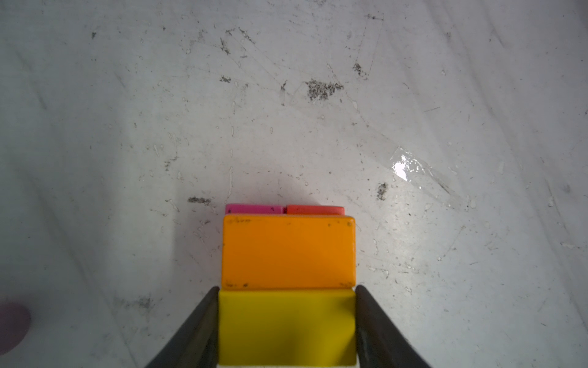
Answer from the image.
whether the yellow block at column 286, row 328 is farther from the viewer than pixel column 80, row 196
True or false?
False

For this image, determine the depth of the orange block at column 288, row 251. (Unit: cm)
8.8 cm

For this image, is the camera closer to pixel column 204, row 234 or not, when compared with pixel column 524, row 32? True or false?
True

Pixel column 506, row 334 is how far from the camera? (Unit: cm)
15.2 cm

Which one's further back, pixel column 350, row 283 or pixel column 418, row 177?
Pixel column 418, row 177

depth of pixel column 86, row 14
(Unit: cm)
14.9 cm

Now find how far the orange block at column 288, row 251 is from the yellow block at column 286, row 328. (Unit: cm)
2.9 cm

How far would I have to move to get from pixel column 350, row 283 to pixel column 524, row 32 in a straight line? (Unit: cm)
24.3 cm

